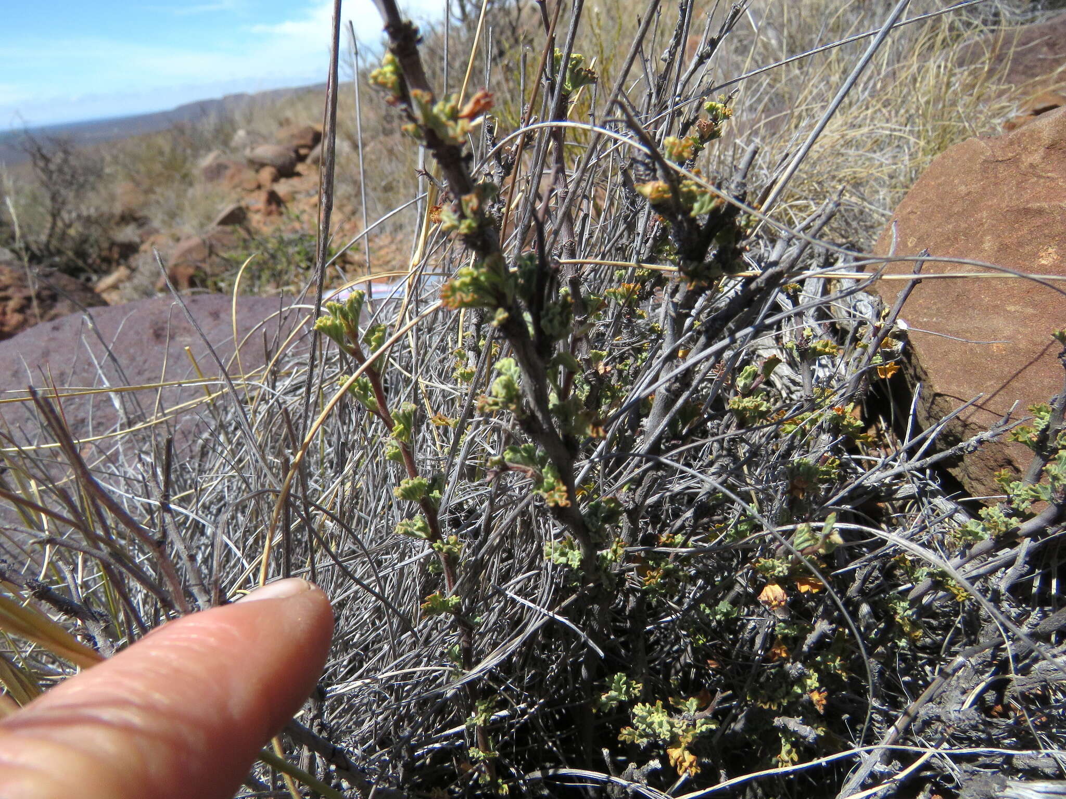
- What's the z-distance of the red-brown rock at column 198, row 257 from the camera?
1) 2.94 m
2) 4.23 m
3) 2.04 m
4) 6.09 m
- 1
